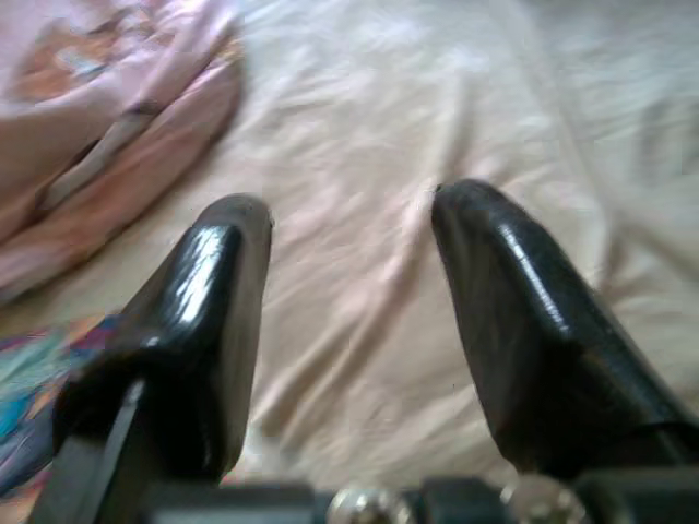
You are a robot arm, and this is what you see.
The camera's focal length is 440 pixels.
Q: What's the camera depth reading for the spot at pixel (291,103)?
[A] 45 cm
[B] 21 cm
A: [A]
Q: How far into the scene is the spot at pixel (356,152), counting from the camera?
[A] 62 cm
[B] 40 cm
[C] 97 cm
A: [B]
Q: For this image, is the camera closer to the spot at pixel (480,106) or not, when compared with the spot at pixel (114,301)?
[A] Yes
[B] No
A: [B]
Q: What's the z-distance of the spot at pixel (31,260) from the camera?
[A] 75 cm
[B] 49 cm
[C] 21 cm
[D] 32 cm
A: [D]
Q: Say the depth of the spot at pixel (89,230).
[A] 15 cm
[B] 10 cm
[C] 34 cm
[D] 22 cm
A: [C]
Q: camera to the spot at pixel (103,286) distance pls
[A] 134 cm
[B] 83 cm
[C] 52 cm
[D] 32 cm
A: [D]
Q: Could you work out the distance between the spot at pixel (89,230) and the spot at pixel (480,106)?
[A] 13 cm
[B] 22 cm
[C] 37 cm
[D] 8 cm
A: [C]
